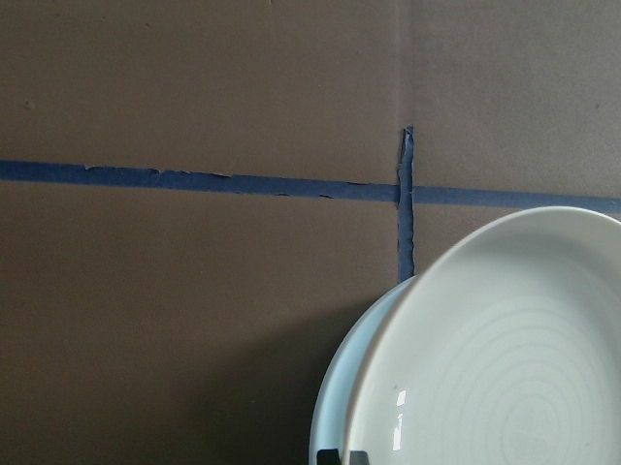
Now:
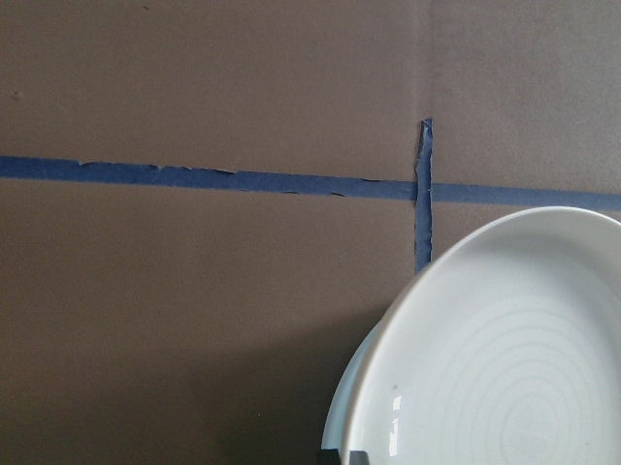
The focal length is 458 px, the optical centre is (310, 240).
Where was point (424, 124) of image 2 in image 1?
[406, 131]
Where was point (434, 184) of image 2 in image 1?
[415, 187]
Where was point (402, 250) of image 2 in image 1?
[386, 248]
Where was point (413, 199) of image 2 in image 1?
[396, 200]
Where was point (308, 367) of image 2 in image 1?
[298, 357]
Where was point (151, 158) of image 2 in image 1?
[152, 163]
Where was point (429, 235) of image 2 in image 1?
[411, 235]
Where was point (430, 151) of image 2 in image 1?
[411, 156]
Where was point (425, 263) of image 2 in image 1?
[408, 260]
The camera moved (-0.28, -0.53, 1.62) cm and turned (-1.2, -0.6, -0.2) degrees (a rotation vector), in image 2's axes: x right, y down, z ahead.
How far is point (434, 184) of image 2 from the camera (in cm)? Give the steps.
Match in image 1: (415, 187)
Lens distortion: small
Without the rotation = (415, 187) rotated by (1.2, 0.6, 0.2) degrees = (421, 177)
Parallax in x = 421 − 434 = -13 px
Pixels from centre = 421 − 310 = 111 px
Depth = (focal length × move right − pixels from centre × move ahead) ÷ parallax = (458 × (-0.28) − 111 × 1.62) ÷ (-13) = (-128.24 − 179.82) ÷ (-13) = -308.06 ÷ (-13) = 23.7 cm
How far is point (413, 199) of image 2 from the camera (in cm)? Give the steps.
Match in image 1: (396, 200)
Lens distortion: small
Without the rotation = (396, 200) rotated by (1.2, 0.6, 0.2) degrees = (401, 191)
Parallax in x = 401 − 413 = -12 px
Pixels from centre = 401 − 310 = 91 px
Depth = (focal length × move right − pixels from centre × move ahead) ÷ parallax = (458 × (-0.28) − 91 × 1.62) ÷ (-12) = (-128.24 − 147.42) ÷ (-12) = -275.66 ÷ (-12) = 23.0 cm
